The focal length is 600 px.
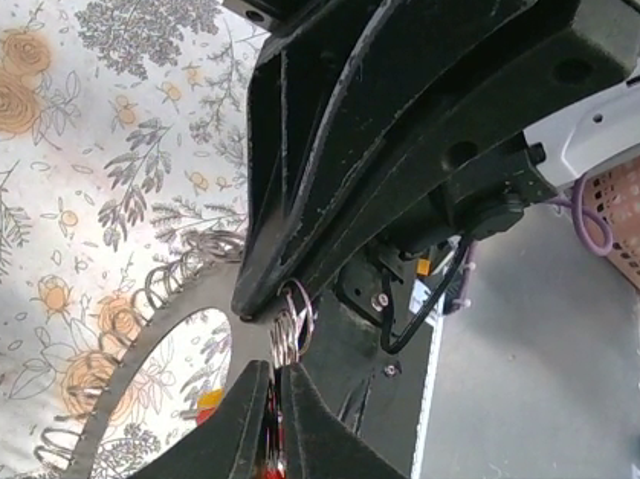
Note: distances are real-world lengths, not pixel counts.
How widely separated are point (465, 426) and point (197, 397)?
0.834 ft

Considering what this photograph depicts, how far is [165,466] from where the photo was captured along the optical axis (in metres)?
0.079

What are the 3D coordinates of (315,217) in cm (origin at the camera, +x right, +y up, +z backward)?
(-0.1, 0.6, -16.0)

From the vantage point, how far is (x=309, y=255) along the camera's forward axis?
0.560 ft

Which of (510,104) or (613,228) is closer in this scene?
(510,104)

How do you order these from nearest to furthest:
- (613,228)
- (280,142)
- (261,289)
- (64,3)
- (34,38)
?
1. (261,289)
2. (280,142)
3. (34,38)
4. (64,3)
5. (613,228)

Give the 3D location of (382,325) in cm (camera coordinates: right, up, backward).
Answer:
(4.8, -6.7, -45.8)

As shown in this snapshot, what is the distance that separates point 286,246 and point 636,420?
0.712 meters

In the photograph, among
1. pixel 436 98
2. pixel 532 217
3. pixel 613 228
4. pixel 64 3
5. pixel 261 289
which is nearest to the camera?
pixel 436 98

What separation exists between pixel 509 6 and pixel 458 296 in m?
0.456

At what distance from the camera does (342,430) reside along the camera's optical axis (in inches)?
3.79

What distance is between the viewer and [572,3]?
0.121 m

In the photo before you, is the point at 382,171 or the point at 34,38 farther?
the point at 34,38

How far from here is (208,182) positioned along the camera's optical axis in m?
0.411

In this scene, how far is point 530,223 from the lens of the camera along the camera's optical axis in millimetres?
723

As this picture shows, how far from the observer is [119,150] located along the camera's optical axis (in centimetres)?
37.2

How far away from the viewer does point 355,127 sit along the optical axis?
0.477 feet

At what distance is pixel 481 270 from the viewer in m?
0.605

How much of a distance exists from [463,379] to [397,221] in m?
0.153

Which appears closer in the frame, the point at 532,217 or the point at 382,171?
the point at 382,171

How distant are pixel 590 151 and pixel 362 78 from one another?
0.301 meters

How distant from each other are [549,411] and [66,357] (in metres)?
0.477

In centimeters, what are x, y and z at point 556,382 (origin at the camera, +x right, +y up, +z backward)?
(24.8, -15.0, -62.3)
